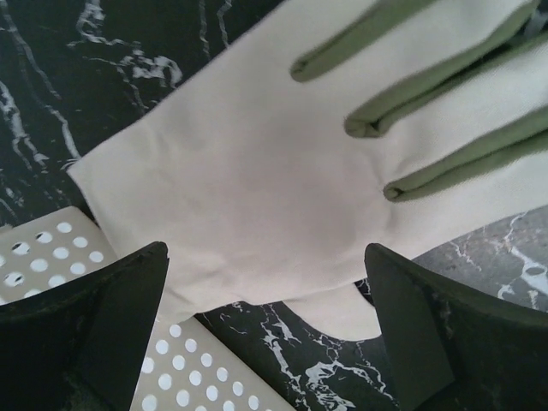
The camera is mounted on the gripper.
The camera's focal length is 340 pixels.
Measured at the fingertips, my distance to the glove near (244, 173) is 5.0cm.
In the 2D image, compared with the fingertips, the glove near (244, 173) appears higher.
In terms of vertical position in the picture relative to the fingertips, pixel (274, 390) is further down.
